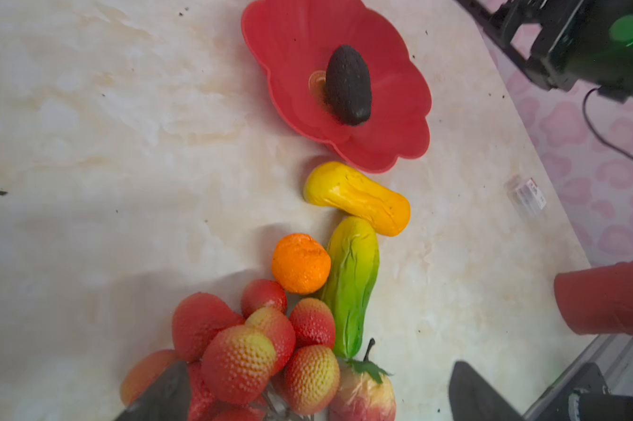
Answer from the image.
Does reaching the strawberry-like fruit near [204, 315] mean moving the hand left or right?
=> It's left for the strawberry-like fruit near [204, 315].
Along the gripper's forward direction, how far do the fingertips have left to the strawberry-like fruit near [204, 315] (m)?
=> Approx. 0.079 meters.
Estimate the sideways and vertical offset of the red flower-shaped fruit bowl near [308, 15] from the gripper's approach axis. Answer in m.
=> Move 0.007 meters left and 0.101 meters up.
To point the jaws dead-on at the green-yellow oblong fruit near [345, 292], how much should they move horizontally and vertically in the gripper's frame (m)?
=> The gripper should go 0.025 meters right and 0.094 meters down.
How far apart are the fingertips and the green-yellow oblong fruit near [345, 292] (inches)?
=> 6.7 inches away.
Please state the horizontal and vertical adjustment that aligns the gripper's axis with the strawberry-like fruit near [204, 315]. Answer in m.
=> The in-plane displacement from the gripper axis to the strawberry-like fruit near [204, 315] amounts to 0.066 meters left and 0.055 meters down.
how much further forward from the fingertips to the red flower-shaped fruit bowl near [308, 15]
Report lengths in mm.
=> Around 390 millimeters forward.
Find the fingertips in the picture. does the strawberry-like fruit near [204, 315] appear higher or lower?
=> In the picture, the strawberry-like fruit near [204, 315] appears higher than the fingertips.
